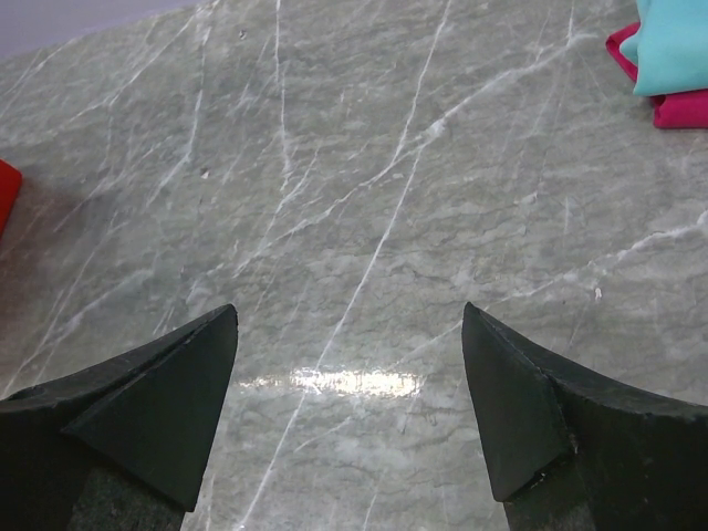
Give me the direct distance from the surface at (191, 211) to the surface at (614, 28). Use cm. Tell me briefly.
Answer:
~40.6 cm
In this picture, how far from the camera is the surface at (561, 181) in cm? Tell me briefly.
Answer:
Looks like 31.6 cm.
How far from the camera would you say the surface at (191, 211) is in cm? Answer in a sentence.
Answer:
The camera is 42.2 cm from the surface at (191, 211).
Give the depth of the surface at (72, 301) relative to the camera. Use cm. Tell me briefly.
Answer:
Somewhere near 42.5 cm.
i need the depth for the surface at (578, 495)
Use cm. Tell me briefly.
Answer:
Around 7.2 cm.
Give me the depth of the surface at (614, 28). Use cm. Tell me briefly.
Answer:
Around 35.4 cm.
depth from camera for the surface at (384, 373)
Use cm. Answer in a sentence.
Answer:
I'd say 30.1 cm.
